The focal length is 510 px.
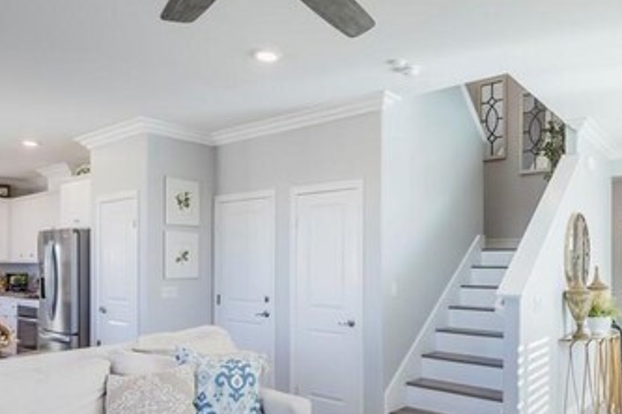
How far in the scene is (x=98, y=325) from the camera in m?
5.47

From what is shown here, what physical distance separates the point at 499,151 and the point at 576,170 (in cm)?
170

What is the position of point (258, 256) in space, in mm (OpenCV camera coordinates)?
(-447, 485, 4894)

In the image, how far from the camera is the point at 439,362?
3983 mm

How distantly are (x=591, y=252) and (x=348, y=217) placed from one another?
230cm

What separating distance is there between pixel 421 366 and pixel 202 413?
2.04 metres

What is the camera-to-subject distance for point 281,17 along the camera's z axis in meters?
2.83

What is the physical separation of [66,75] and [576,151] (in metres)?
3.95

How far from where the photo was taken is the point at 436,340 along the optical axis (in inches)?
169

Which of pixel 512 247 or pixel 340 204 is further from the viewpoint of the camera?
pixel 512 247

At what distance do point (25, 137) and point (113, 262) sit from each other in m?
1.62

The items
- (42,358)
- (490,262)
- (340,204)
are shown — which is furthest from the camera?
(490,262)

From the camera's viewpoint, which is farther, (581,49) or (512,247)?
(512,247)

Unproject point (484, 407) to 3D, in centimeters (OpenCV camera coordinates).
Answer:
(126, 146, 341)

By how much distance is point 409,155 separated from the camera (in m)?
4.32

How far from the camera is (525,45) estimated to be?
2.92 m

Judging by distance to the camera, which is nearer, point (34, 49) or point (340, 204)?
point (34, 49)

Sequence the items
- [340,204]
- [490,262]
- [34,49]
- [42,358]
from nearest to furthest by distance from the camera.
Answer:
[42,358], [34,49], [340,204], [490,262]

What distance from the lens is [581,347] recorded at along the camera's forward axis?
13.1 feet

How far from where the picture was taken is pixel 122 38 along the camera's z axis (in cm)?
325

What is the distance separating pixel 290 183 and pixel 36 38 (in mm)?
2069

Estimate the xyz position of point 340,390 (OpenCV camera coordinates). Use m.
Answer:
(0.26, 1.52, 4.06)

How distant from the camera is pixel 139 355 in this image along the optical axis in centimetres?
293
